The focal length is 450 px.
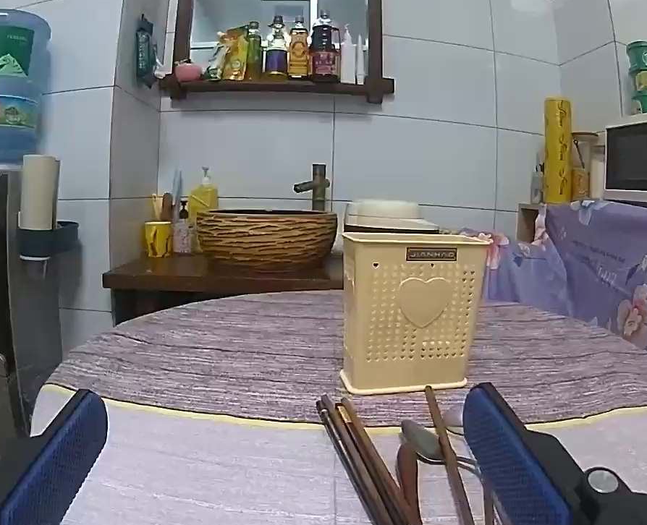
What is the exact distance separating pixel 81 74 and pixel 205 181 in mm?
543

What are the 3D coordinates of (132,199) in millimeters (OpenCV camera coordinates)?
(-547, -184, 1191)

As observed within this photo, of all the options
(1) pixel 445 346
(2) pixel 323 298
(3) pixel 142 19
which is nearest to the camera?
(1) pixel 445 346

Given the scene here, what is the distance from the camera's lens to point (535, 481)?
70 millimetres

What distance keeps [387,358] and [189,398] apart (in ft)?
0.644

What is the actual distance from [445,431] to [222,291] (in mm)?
766

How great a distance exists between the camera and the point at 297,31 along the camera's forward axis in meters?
1.306

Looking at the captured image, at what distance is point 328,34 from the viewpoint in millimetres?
1291

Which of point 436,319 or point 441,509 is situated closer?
point 441,509

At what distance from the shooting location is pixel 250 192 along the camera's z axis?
1.451m

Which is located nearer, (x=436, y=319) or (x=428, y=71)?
(x=436, y=319)

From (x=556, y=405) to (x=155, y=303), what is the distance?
0.921 metres

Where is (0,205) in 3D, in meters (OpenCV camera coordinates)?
(-0.679, -0.124, 0.754)

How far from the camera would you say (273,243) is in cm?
105.4

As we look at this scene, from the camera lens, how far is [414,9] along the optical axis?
1.391 m

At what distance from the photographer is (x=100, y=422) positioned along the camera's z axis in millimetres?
97

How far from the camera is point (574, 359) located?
50.5cm

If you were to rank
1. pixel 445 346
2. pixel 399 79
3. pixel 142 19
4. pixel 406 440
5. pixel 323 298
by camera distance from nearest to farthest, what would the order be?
1. pixel 406 440
2. pixel 445 346
3. pixel 323 298
4. pixel 142 19
5. pixel 399 79

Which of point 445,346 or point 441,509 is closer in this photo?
point 441,509

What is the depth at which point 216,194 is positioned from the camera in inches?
55.63

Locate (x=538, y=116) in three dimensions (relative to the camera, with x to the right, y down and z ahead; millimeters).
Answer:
(822, -544, 1475)

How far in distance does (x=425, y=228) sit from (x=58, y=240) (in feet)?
2.772

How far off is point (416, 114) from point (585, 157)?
603mm
